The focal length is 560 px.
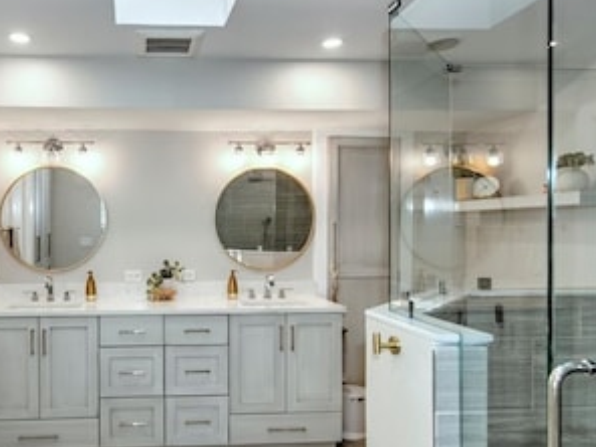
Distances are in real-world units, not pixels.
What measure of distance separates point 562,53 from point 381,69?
1.60 meters

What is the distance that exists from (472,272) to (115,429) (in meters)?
2.32

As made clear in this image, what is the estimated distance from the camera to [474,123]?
2251 millimetres

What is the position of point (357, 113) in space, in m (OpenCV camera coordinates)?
(0.34, -0.70, 3.76)

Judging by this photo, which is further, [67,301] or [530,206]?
[67,301]

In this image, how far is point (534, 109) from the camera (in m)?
2.12

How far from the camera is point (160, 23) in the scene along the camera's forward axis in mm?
2656

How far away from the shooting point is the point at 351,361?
4.21 metres

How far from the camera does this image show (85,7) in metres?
2.44

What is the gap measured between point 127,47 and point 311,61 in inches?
44.6

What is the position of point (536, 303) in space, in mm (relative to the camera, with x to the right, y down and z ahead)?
(749, 264, 2026)

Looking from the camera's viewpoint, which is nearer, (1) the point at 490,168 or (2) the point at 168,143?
(1) the point at 490,168

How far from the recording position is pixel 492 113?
7.33 ft

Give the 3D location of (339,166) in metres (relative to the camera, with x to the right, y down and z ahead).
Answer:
(0.26, -0.41, 4.21)

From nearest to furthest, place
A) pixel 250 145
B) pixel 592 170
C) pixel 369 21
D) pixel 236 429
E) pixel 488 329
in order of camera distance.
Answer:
pixel 488 329, pixel 592 170, pixel 369 21, pixel 236 429, pixel 250 145

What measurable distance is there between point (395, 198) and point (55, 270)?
2.54 meters

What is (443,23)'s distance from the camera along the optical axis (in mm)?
2207

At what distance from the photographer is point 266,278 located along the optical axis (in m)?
4.11

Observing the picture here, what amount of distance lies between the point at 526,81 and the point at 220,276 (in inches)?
98.0

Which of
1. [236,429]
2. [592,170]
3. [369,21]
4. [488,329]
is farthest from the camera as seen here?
[236,429]

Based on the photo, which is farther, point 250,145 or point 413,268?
point 250,145

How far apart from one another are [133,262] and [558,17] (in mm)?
2857

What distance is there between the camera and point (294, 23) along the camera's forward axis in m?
2.83
